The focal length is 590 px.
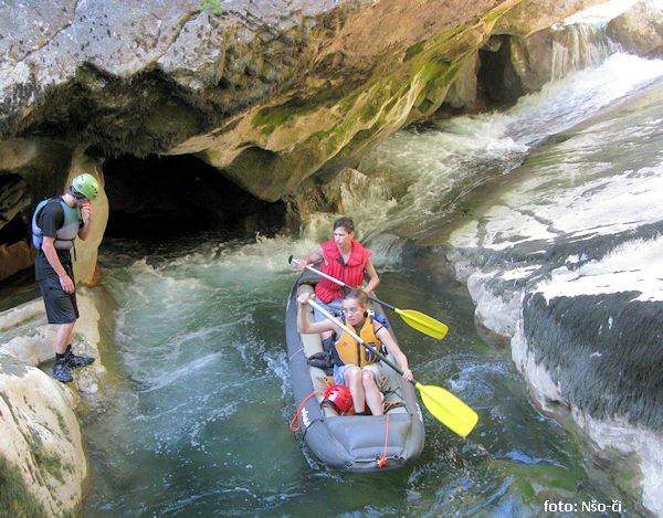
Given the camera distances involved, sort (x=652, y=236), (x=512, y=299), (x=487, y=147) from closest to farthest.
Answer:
(x=652, y=236) → (x=512, y=299) → (x=487, y=147)

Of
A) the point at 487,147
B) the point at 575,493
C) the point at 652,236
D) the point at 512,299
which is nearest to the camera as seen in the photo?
the point at 575,493

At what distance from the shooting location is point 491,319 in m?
5.61

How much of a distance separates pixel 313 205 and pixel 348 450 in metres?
6.00

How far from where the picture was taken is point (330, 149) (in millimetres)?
7945

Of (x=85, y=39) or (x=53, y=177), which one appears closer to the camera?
(x=85, y=39)

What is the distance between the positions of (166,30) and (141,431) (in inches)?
129

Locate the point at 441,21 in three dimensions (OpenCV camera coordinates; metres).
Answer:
(1.19, -2.58, 6.46)

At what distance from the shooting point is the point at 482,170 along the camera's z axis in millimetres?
9828

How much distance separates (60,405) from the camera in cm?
404

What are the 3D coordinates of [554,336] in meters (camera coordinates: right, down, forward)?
(1.63, 0.57, 4.35)

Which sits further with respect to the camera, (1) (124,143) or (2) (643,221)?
(1) (124,143)

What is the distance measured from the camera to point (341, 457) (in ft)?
12.7

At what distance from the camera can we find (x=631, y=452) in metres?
3.58

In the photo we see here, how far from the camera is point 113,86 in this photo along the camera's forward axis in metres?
4.99

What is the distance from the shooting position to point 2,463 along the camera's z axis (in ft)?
9.93

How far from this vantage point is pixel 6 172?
21.4 feet

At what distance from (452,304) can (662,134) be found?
370 cm

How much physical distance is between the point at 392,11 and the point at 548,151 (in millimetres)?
4395

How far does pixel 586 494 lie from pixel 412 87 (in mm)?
6176

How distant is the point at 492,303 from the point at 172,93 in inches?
139

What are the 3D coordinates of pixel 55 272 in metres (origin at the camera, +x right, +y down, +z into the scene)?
(-2.15, 0.10, 4.63)

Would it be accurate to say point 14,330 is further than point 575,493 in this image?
Yes
